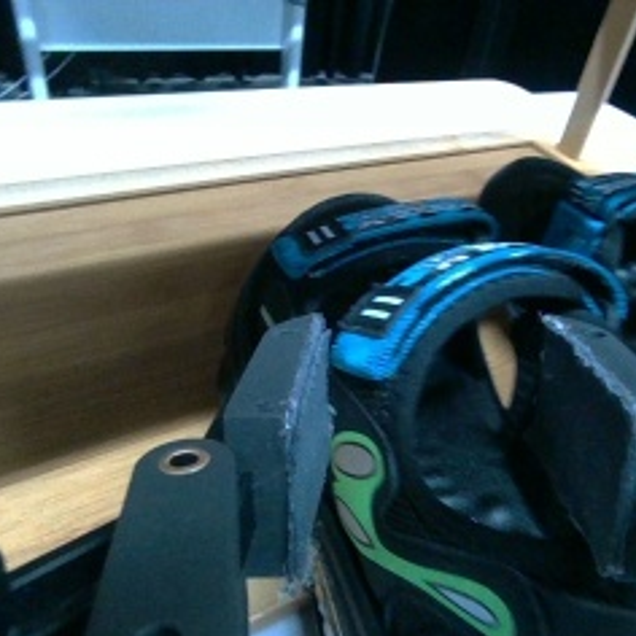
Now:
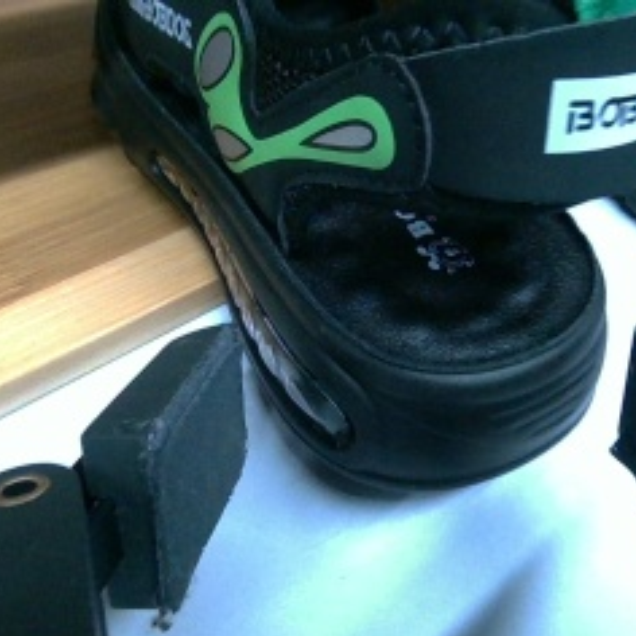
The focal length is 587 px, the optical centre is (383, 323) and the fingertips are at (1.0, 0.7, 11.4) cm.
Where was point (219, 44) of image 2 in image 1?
[359, 455]
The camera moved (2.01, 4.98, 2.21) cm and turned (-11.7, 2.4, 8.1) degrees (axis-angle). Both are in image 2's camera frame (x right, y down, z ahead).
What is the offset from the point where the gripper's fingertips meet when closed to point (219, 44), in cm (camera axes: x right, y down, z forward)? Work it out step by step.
Match in image 1: (359, 455)
Lens distortion: small
Without the rotation = (359, 455) rotated by (11.7, -2.4, -8.1) degrees = (345, 337)
Disparity in y = 337 - 44 = 293 px
Pixels from centre = 337 - 323 = 14 px
Depth = (focal length * move down - pixels from centre * move ahead) / disparity = (587 * 4.98 - 14 * 2.21) / 293 = (2923.26 - 30.94) / 293 = 2892.32 / 293 = 9.9 cm
Right of the camera = (x - centre x) * depth / focal length = (219 - 383) * 9.9 / 587 = -2.8 cm
Down from the camera = (y - centre y) * depth / focal length = (44 - 323) * 9.9 / 587 = -4.7 cm
Offset = (right, down, depth) - fingertips = (-2.8, -4.7, 9.9) - (1.0, 0.7, 11.4) = (-3.8, -5.4, -1.5) cm
Would the fingertips close on that exact spot? no
